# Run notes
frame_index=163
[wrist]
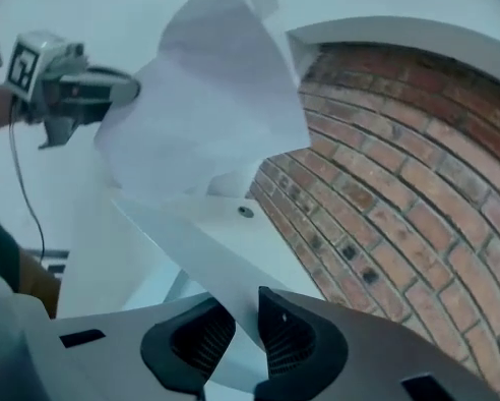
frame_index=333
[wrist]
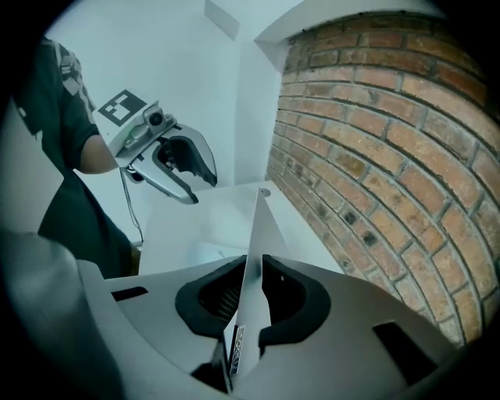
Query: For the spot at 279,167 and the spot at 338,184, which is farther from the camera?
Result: It would be the spot at 279,167.
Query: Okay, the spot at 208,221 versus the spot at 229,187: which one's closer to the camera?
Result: The spot at 208,221.
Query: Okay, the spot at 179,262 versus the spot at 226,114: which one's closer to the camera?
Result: The closer one is the spot at 179,262.
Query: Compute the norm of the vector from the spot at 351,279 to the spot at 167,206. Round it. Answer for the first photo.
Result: It comes to 56 centimeters.
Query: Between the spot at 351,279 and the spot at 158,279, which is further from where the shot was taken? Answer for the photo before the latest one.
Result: the spot at 351,279
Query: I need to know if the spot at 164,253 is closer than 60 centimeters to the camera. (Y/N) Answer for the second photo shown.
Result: Y
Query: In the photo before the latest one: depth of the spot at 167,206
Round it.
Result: 45 centimeters.
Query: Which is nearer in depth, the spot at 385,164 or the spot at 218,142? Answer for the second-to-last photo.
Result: The closer one is the spot at 218,142.
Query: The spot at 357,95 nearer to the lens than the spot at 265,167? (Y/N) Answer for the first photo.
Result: Y
